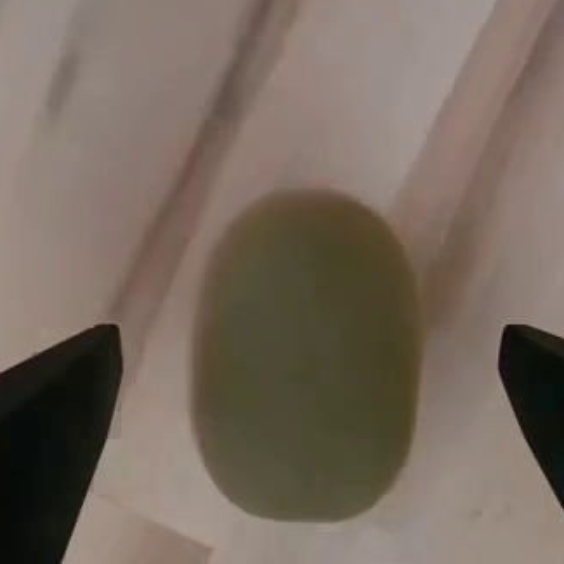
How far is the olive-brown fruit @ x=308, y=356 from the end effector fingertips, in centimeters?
0.4 cm

